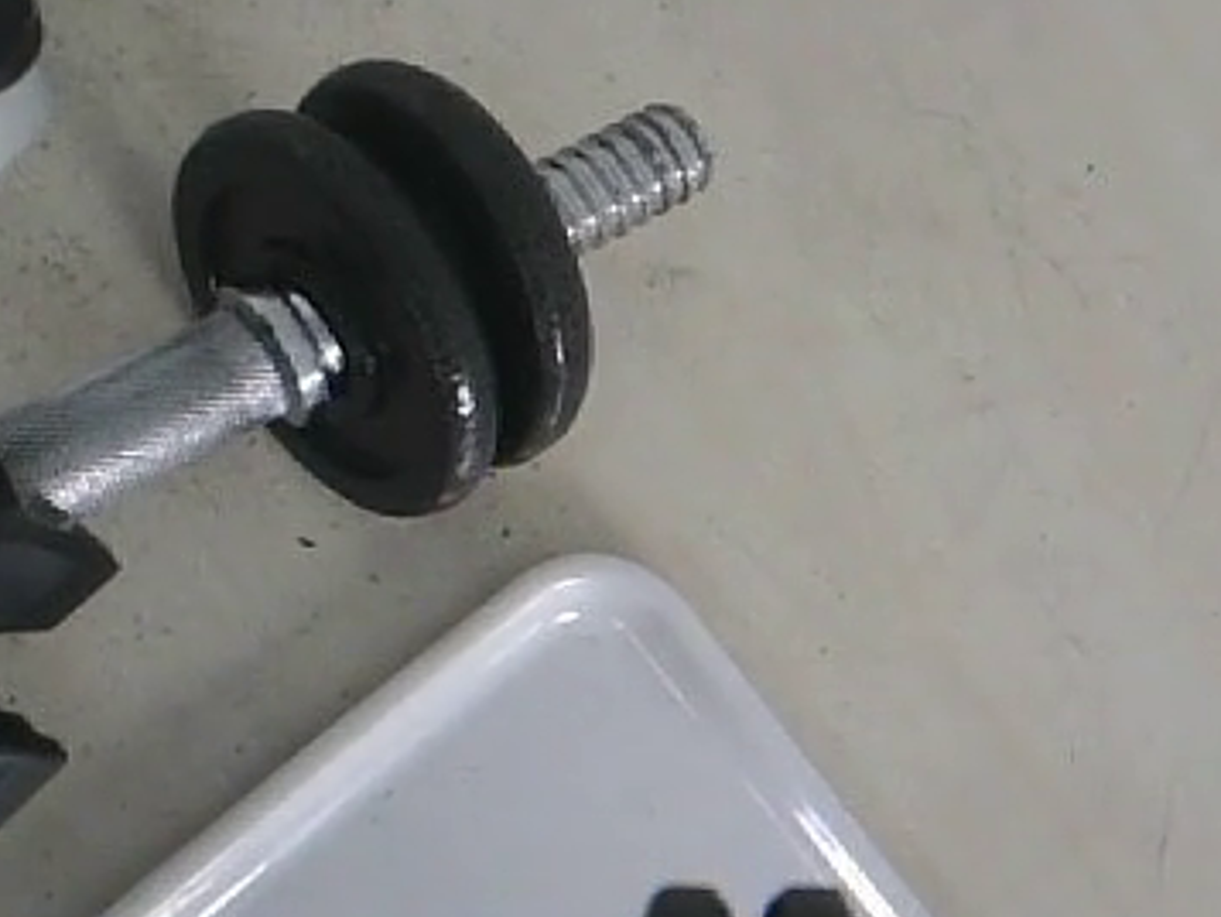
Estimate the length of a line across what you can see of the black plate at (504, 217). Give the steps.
Real span: about 7.2 cm
Edges: (380, 61), (573, 416)
Span in pixels = sqrt((573 - 380)^2 + (416 - 61)^2) = 404 px
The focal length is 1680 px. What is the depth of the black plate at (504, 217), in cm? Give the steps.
Distance = focal length * real span / span in pixels = 1680 * 7.2 / 404 = 29.9 cm
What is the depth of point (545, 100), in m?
0.439
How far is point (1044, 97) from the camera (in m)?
0.506
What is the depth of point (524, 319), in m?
0.295
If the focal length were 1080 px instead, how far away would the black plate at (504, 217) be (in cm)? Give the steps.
Distance = focal length * real span / span in pixels = 1080 * 7.2 / 404 = 19.2 cm
